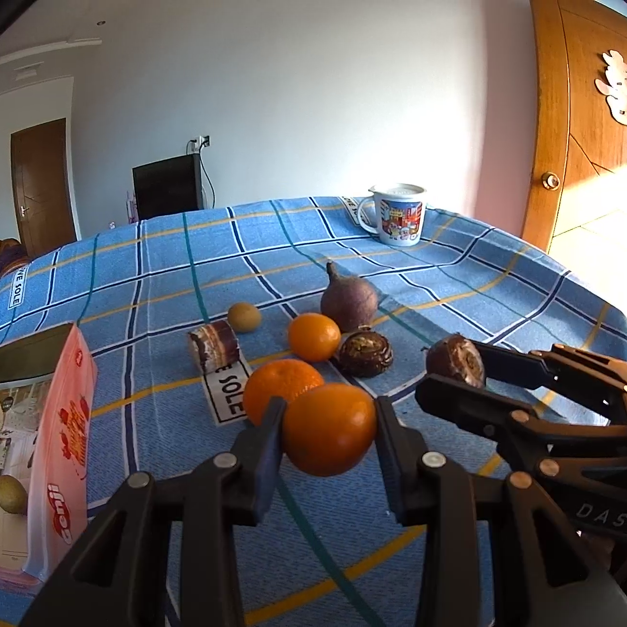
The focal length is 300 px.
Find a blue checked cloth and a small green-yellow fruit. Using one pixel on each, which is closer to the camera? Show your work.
Blue checked cloth: pixel (154, 299), depth ≈ 29.2 cm
Small green-yellow fruit: pixel (244, 316), depth ≈ 23.9 cm
Comparison: 23.9 < 29.2
Closer to the camera: small green-yellow fruit
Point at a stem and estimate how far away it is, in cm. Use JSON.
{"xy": [332, 272], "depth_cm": 24.1}
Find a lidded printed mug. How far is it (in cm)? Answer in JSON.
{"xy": [397, 214], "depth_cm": 44.2}
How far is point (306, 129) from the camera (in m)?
1.126
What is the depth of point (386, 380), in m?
0.203
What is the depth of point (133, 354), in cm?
21.1
